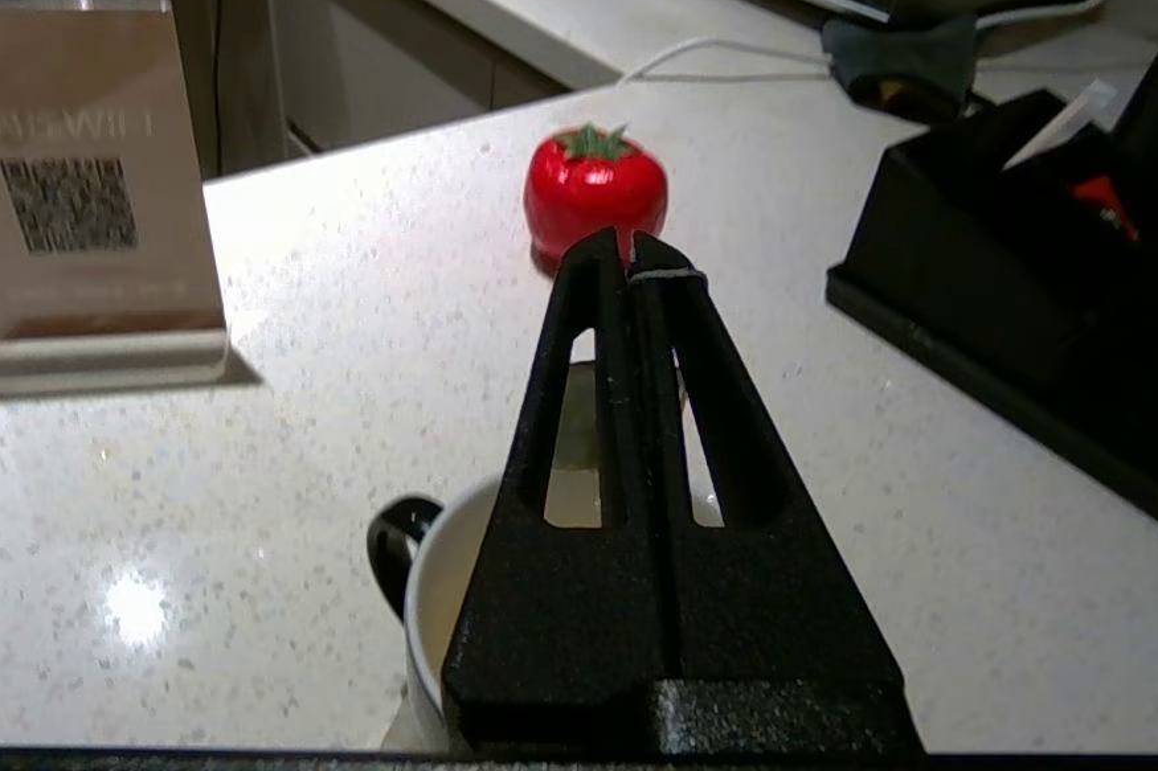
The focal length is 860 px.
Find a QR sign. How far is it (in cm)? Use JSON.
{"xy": [69, 197], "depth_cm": 34.3}
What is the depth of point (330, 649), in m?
0.291
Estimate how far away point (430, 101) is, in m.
1.009
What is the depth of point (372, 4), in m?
1.045
